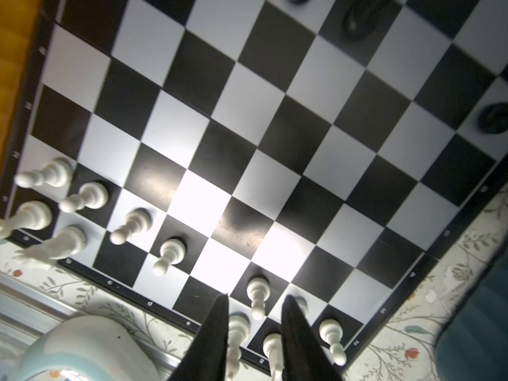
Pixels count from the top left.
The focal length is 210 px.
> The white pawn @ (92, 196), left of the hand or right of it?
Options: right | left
left
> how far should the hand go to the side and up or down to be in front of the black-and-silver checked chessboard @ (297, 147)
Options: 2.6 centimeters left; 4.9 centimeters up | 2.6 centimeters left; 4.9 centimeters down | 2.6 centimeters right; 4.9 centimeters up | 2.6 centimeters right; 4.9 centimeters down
2.6 centimeters right; 4.9 centimeters up
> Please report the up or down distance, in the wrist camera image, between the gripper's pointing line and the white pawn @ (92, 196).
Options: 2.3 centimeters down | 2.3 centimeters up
2.3 centimeters up
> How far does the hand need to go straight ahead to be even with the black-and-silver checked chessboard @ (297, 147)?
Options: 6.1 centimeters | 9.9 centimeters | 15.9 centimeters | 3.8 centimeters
6.1 centimeters
